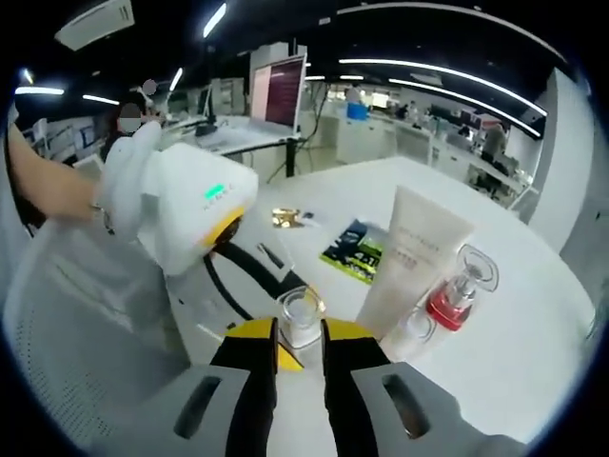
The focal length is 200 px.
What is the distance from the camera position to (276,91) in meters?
0.52

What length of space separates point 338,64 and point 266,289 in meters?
5.87

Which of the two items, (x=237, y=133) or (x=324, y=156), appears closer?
(x=237, y=133)

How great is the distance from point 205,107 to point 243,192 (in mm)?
1369

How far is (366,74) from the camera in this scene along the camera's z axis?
3943 mm

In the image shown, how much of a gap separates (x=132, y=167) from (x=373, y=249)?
1.179 feet

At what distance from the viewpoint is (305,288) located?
0.17m

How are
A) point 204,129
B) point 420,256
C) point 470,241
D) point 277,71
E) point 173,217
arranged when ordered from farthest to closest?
point 204,129 → point 277,71 → point 470,241 → point 420,256 → point 173,217

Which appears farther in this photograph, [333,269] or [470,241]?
[470,241]

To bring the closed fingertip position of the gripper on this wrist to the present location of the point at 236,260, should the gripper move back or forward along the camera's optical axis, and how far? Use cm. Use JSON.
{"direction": "forward", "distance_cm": 2.2}

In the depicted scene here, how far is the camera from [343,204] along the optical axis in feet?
1.60

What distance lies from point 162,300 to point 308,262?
24.6cm

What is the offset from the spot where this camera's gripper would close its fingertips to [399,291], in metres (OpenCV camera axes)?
(0.067, -0.006, 0.016)

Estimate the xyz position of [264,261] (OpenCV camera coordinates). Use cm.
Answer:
(-2.9, 2.5, 15.7)

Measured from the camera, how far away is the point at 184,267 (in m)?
0.09

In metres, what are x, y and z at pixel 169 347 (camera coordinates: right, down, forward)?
(-0.168, 0.151, 0.185)

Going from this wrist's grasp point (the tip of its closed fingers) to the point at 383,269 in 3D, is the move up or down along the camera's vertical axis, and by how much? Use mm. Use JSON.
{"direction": "up", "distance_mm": 23}

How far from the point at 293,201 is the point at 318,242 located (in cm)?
16.0

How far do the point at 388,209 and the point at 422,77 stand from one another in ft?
18.34

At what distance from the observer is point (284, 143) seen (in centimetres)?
51.5

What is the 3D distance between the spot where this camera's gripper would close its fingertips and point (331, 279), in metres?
0.18

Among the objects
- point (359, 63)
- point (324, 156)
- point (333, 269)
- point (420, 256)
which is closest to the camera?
point (420, 256)

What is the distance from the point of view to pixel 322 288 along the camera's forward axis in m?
0.29

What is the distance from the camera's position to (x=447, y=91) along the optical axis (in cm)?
306.1

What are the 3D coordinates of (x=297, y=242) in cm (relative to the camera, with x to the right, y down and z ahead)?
(-0.7, 2.3, 36.7)

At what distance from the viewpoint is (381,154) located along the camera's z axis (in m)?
2.28

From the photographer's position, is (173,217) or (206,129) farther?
(206,129)
